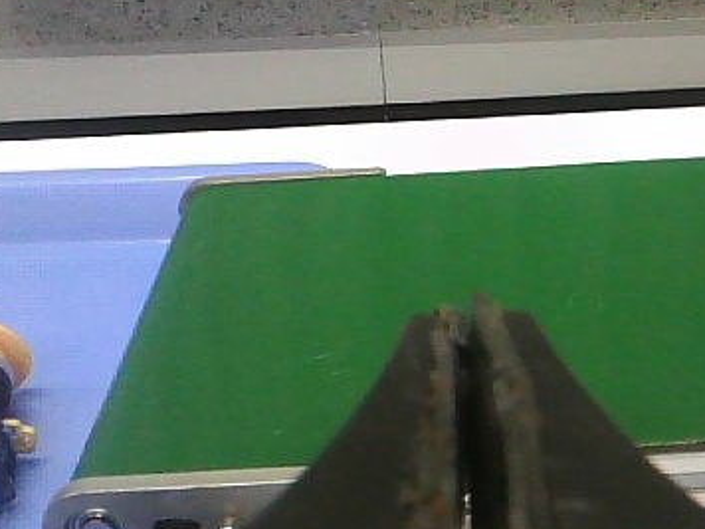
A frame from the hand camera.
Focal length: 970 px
Is there a blue tray in view?
Answer:
Yes
How far away from the viewer does pixel column 256, row 36 sit? (Unit: inches) Answer in a sentence.
Answer:
That's 21.3 inches.
